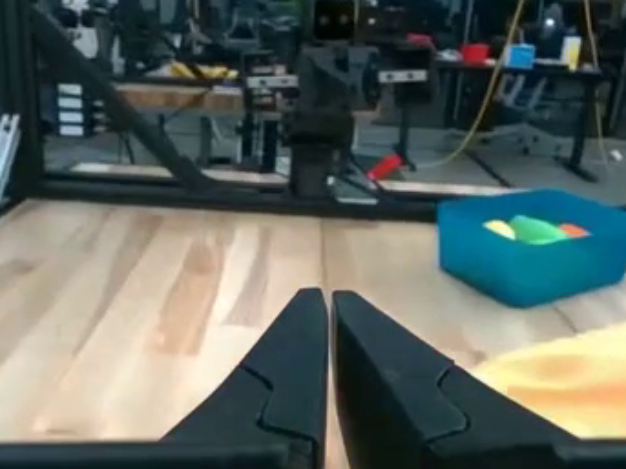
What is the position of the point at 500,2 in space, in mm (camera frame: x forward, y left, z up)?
(4420, -1396, 1728)

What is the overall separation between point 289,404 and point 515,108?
497.1 cm

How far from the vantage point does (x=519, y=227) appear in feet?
2.040

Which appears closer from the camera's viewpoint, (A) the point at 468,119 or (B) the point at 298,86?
(B) the point at 298,86

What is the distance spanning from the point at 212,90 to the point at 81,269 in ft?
4.290

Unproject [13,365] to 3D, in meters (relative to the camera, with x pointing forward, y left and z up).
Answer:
(0.399, 0.205, -0.090)

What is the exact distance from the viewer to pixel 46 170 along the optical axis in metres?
0.756

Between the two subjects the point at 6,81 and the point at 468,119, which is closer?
the point at 6,81

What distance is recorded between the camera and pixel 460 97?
183.31 inches

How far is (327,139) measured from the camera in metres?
0.729

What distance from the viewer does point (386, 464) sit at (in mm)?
75

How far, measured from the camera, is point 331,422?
1.217 feet

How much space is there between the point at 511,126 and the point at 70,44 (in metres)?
4.510

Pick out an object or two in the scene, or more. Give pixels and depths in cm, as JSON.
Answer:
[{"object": "tupperware", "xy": [535, 247], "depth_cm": 51.9}]

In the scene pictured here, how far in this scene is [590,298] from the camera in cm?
57.5

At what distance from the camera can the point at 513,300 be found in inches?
21.24

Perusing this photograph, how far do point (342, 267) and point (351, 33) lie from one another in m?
0.231

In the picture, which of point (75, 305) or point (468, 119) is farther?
point (468, 119)
